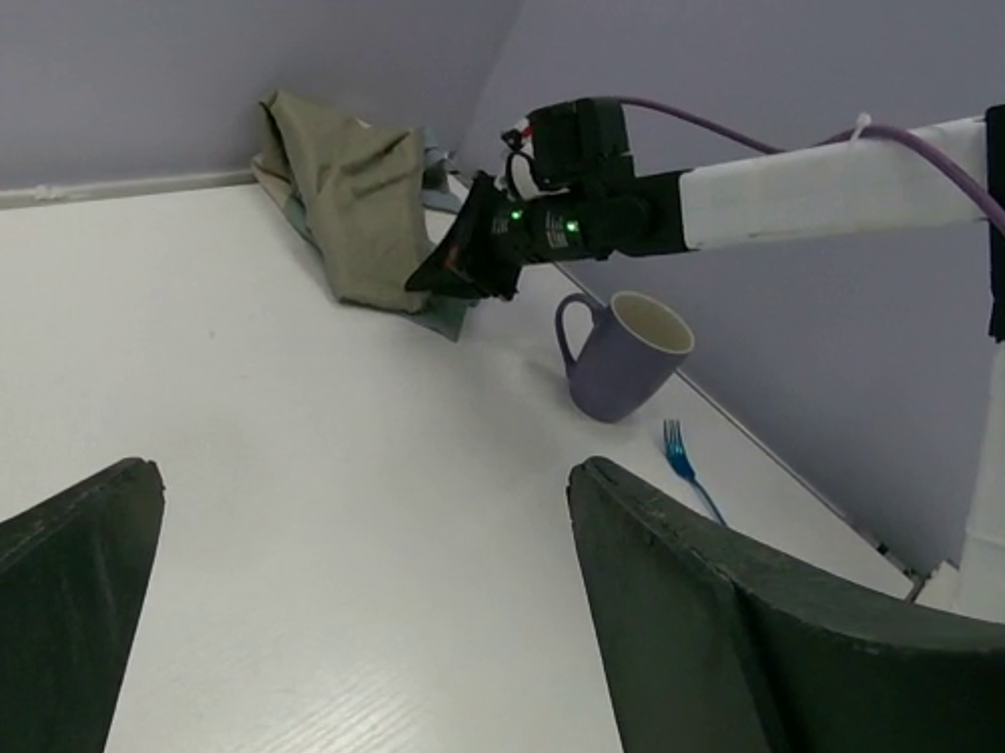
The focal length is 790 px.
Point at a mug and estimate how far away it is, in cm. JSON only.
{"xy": [636, 346], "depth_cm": 66.6}
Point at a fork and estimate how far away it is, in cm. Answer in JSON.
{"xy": [677, 452], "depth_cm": 72.8}
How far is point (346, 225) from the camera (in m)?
0.74
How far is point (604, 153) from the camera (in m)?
0.57
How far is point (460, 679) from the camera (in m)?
0.48
